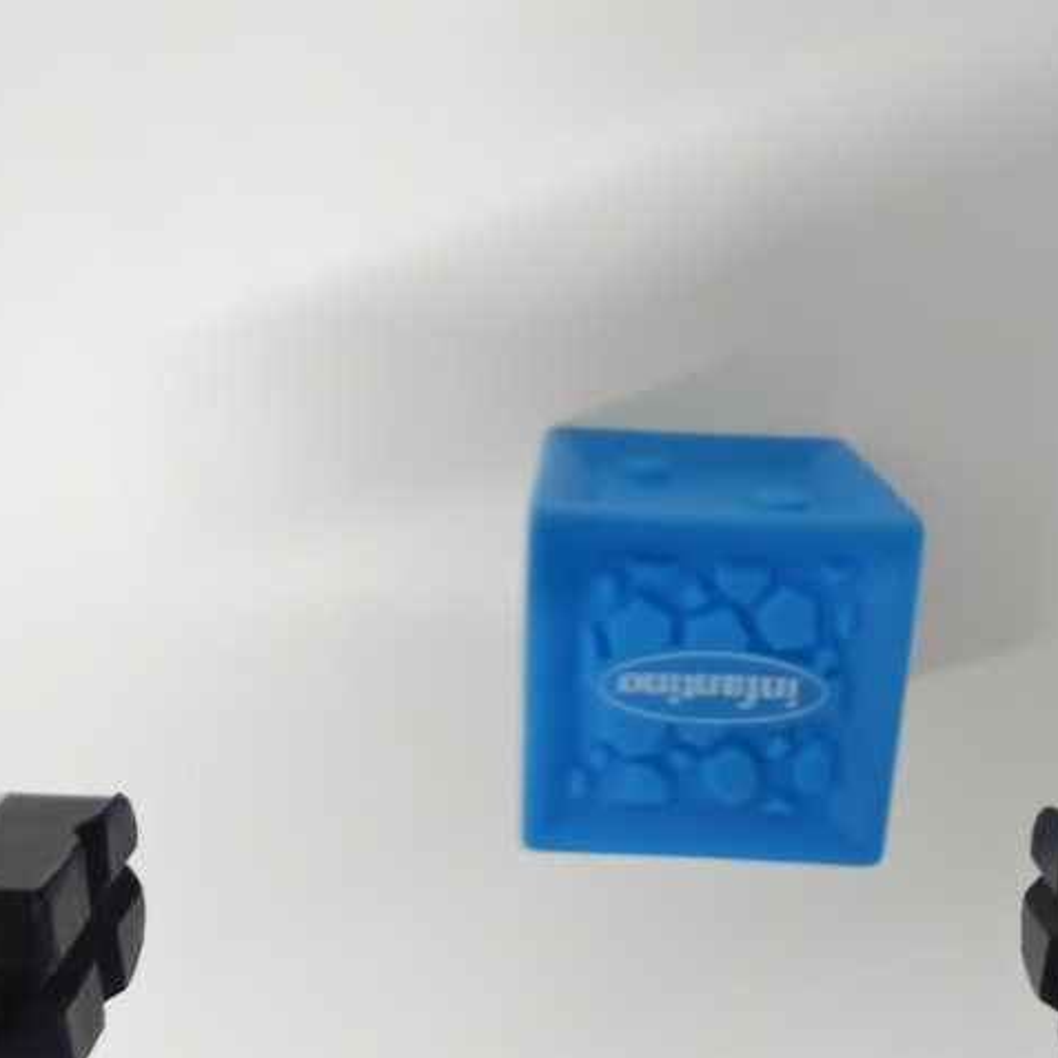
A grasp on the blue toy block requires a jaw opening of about 0.053 meters.
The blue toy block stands 0.052 meters high.
